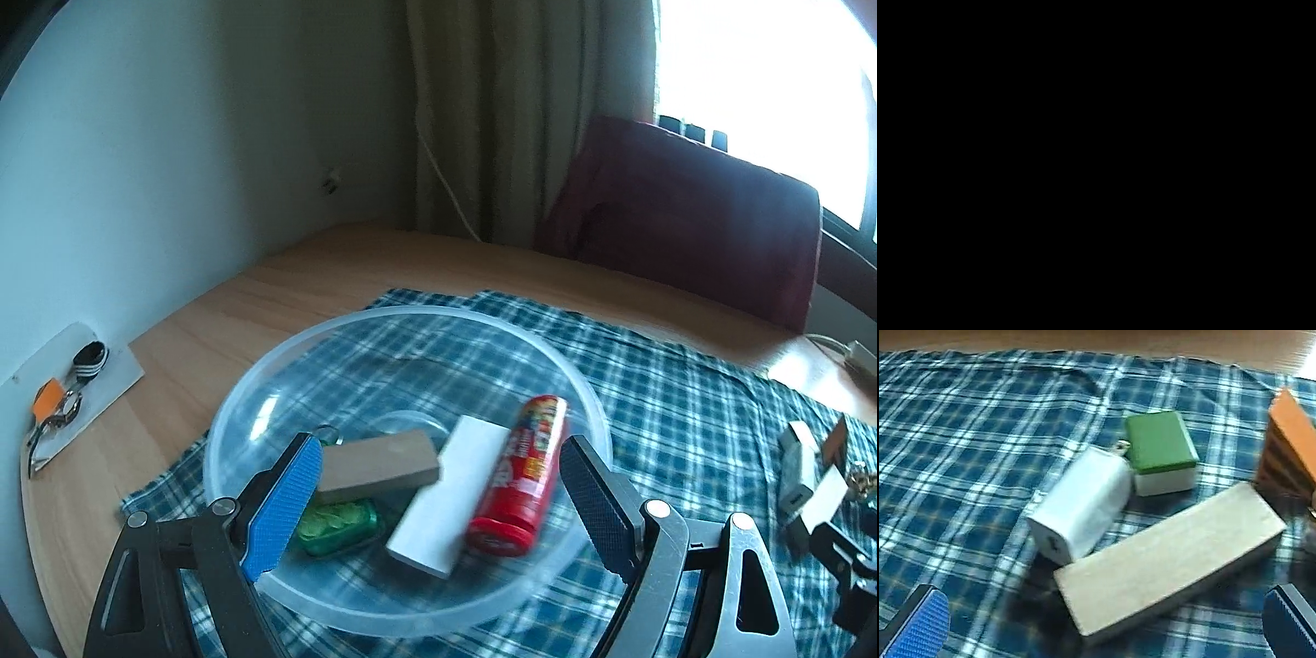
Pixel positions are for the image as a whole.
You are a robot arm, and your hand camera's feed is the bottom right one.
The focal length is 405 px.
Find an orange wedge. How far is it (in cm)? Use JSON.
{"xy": [1296, 451], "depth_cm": 16.6}
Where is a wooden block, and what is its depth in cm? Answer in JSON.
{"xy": [1172, 567], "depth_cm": 14.6}
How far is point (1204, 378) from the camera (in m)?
0.253
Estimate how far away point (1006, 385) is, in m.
0.268
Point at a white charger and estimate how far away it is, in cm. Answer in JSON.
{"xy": [1083, 504], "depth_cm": 15.3}
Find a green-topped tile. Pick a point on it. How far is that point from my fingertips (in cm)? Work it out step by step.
Where the fingertips would meet: at (1111, 582), depth ≈ 12.9 cm
Green-topped tile: at (1162, 451), depth ≈ 18.5 cm
Forward = object depth − fingertip depth = 18.5 − 12.9 = 5.6 cm
Right of the fingertips ≈ 2.4 cm
Down from the fingertips ≈ -4.6 cm
Distance = √(forward² + right² + down²) = √(5.6² + 2.4² + (-4.6)²) = 7.6 cm
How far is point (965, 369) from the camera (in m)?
0.289
